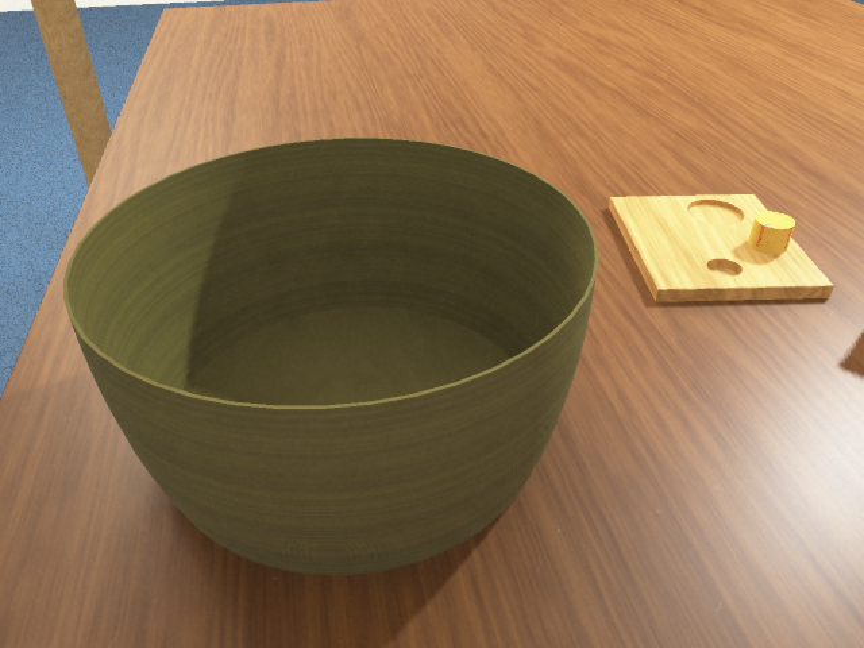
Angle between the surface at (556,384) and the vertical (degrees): 4°
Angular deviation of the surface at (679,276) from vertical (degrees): 90°
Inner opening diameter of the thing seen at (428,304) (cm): 20 centimetres
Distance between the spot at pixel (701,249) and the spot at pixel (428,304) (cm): 18 centimetres
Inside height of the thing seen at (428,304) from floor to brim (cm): 10 centimetres
